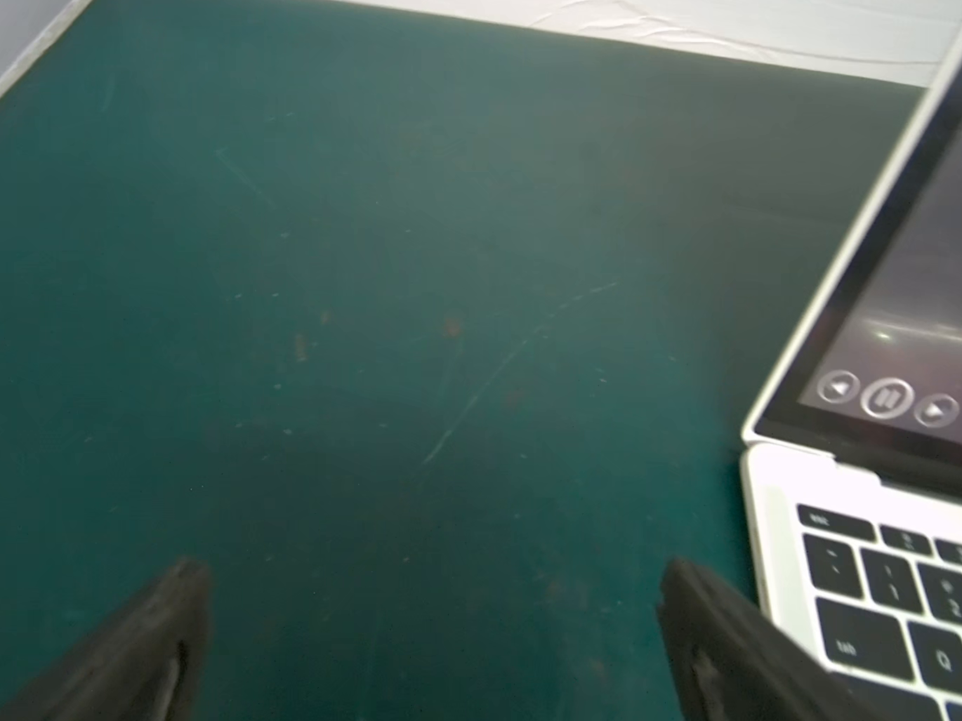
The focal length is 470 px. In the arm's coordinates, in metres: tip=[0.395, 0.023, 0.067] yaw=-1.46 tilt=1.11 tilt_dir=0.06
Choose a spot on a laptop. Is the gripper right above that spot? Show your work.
Laptop: at (932, 427)
Where the gripper would land: (419, 624)
Offset right in the picture ≈ 0.177 m
Offset up in the picture ≈ 0.053 m
Picture right, in the arm's axes = (cos(yaw), sin(yaw)) = (cos(-1.46), sin(-1.46)) = (0.111, -0.994)
Picture up, in the arm's axes = (-sin(yaw), cos(yaw)) = (0.994, 0.111)
Move = offset right × picture right + offset up × picture up = 0.177 × (0.111, -0.994) + 0.053 × (0.994, 0.111) = (0.072, -0.170) m
Target = tip + move = (0.395, 0.023) + (0.072, -0.170) = (0.467, -0.147) m
Distance to move = √(0.072² + (-0.170)²) = 0.185 m
Lined up (within 0.02 m)? 0.185 ≥ 0.02, so no
